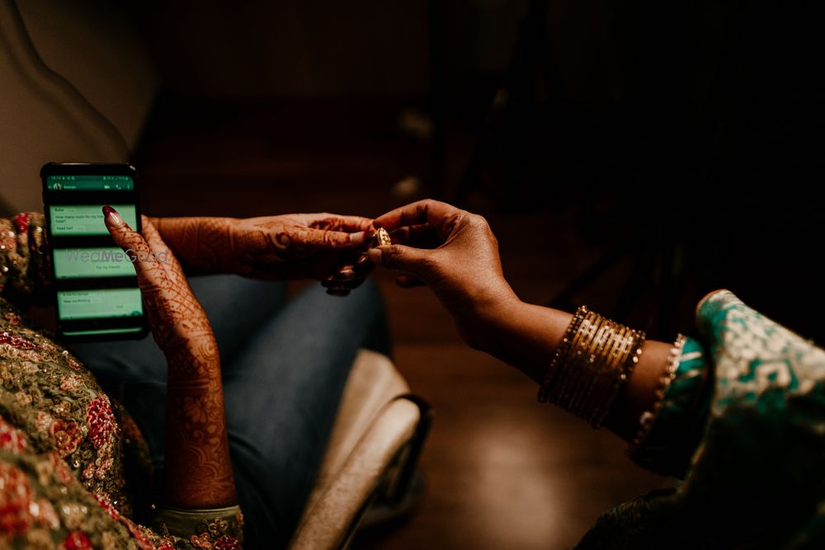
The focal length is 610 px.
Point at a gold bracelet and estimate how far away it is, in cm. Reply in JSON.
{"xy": [591, 366], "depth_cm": 39.6}
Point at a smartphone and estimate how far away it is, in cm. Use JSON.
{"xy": [91, 250], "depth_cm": 52.8}
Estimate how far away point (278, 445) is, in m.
0.570
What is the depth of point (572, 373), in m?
0.400
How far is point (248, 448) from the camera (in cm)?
55.8
